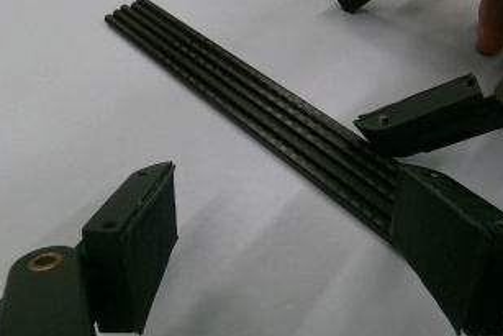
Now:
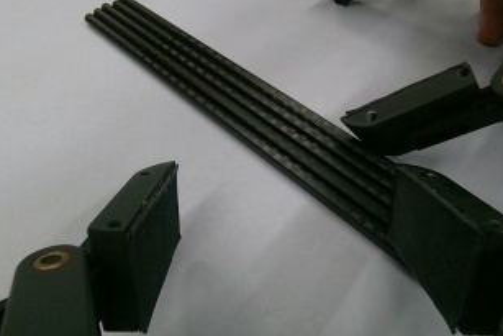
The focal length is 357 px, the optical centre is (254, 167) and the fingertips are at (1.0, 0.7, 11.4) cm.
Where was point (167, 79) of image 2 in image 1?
[187, 80]
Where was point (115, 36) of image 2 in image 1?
[134, 37]
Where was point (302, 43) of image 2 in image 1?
[313, 48]
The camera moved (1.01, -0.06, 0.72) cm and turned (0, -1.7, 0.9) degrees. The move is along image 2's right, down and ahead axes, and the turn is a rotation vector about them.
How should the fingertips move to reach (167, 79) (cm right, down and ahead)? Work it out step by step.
Same point in image 1: (187, 80)
Lens distortion: small
Corrected for the turn = (187, 80) rotated by (0, 1.7, -0.9) degrees = (197, 81)
Parallax in x = 197 - 167 = 30 px
Pixels from centre = 197 - 254 = -57 px
Depth = (focal length * move right - pixels from centre * move ahead) / parallax = (357 * 1.01 - (-57) * 0.72) / 30 = (360.57 - (-41.04)) / 30 = 401.61 / 30 = 13.4 cm
Right of the camera = (x - centre x) * depth / focal length = (167 - 254) * 13.4 / 357 = -3.3 cm
Down from the camera = (y - centre y) * depth / focal length = (79 - 167) * 13.4 / 357 = -3.3 cm
Offset = (right, down, depth) - fingertips = (-3.3, -3.3, 13.4) - (1.0, 0.7, 11.4) = (-4.3, -4.0, 2.0) cm
Between the fingers? no
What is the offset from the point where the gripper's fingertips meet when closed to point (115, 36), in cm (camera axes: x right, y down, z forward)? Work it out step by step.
Same point in image 1: (134, 37)
Lens distortion: small
Corrected for the turn = (134, 37) rotated by (0, 1.7, -0.9) degrees = (144, 40)
Parallax in x = 144 - 115 = 29 px
Pixels from centre = 144 - 254 = -110 px
Depth = (focal length * move right - pixels from centre * move ahead) / parallax = (357 * 1.01 - (-110) * 0.72) / 29 = (360.57 - (-79.2)) / 29 = 439.77 / 29 = 15.2 cm
Right of the camera = (x - centre x) * depth / focal length = (115 - 254) * 15.2 / 357 = -5.9 cm
Down from the camera = (y - centre y) * depth / focal length = (36 - 167) * 15.2 / 357 = -5.6 cm
Offset = (right, down, depth) - fingertips = (-5.9, -5.6, 15.2) - (1.0, 0.7, 11.4) = (-6.9, -6.3, 3.8) cm
Between the fingers? no
